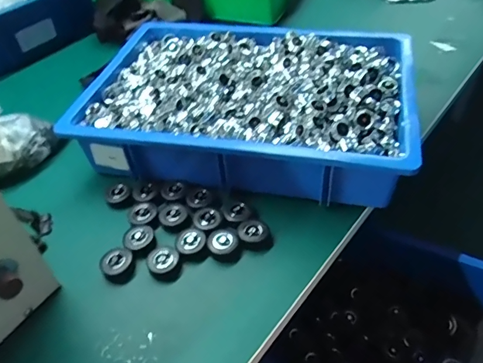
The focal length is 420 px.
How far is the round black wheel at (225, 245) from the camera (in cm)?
50.5
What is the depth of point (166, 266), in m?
0.48
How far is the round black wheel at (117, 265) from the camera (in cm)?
49.0
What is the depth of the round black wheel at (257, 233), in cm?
51.3
